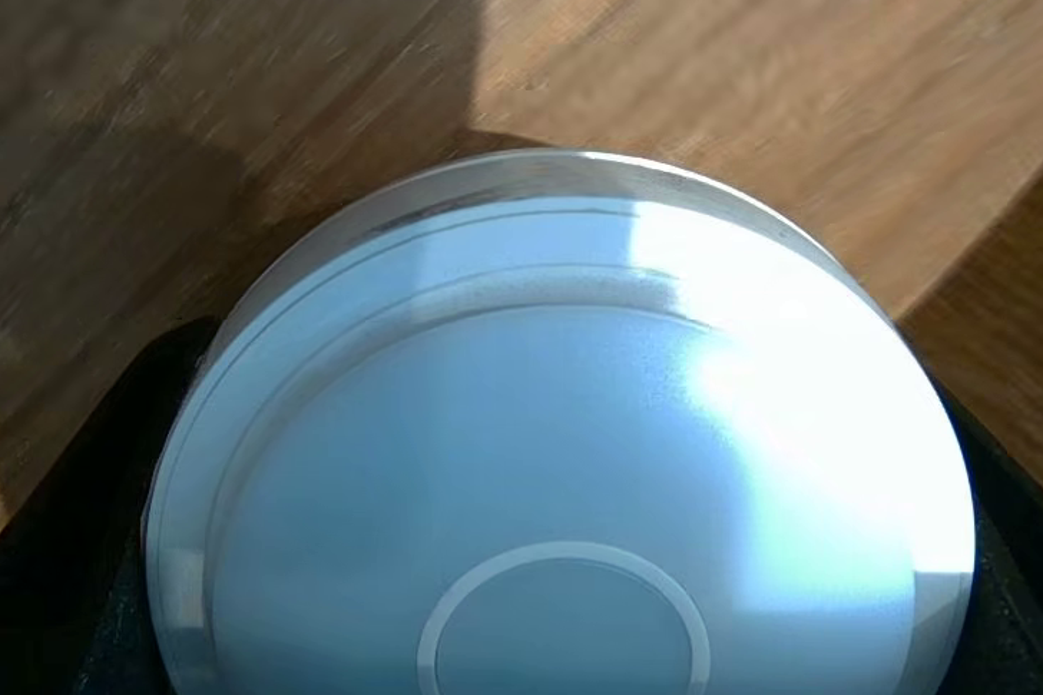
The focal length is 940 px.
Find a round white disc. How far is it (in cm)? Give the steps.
Position in the image: (556, 532)
Edges: (145, 513), (976, 523)
Size in pixels = sqrt((976 - 145)^2 + (523 - 513)^2) = 831 px
Actual size: about 7.4 cm
Distance from the camera = focal length * actual size / size in pixels = 940 * 7.4 / 831 = 8.4 cm
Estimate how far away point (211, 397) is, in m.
0.08
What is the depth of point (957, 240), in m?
0.16
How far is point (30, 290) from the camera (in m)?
0.13
